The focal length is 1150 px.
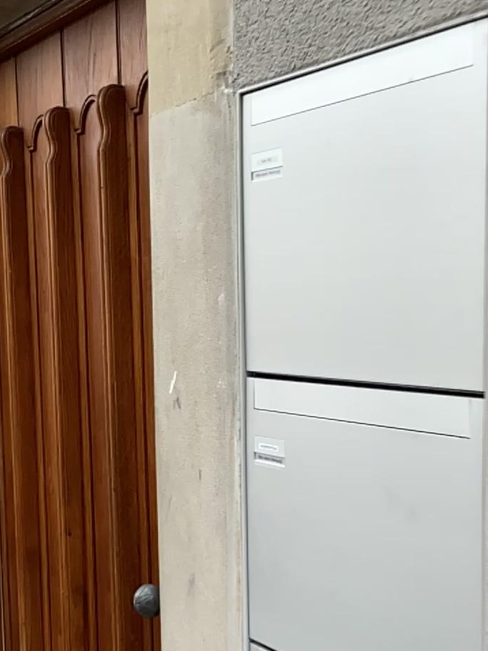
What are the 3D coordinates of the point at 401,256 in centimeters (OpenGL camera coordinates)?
(15, 6, -109)

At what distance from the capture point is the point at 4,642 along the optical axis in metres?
2.74

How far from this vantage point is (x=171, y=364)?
4.73ft

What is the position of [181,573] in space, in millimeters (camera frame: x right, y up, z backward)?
(-80, -317, -1450)

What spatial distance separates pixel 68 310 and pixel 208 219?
3.27 feet

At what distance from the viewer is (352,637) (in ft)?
3.83

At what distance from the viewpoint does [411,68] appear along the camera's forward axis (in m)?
1.07

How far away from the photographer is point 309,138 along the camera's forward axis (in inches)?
47.7

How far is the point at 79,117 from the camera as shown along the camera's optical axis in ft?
7.41

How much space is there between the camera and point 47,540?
2475mm

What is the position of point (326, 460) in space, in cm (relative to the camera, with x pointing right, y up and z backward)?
(9, -14, -120)

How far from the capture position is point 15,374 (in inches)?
103

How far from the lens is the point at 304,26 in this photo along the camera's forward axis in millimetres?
1211
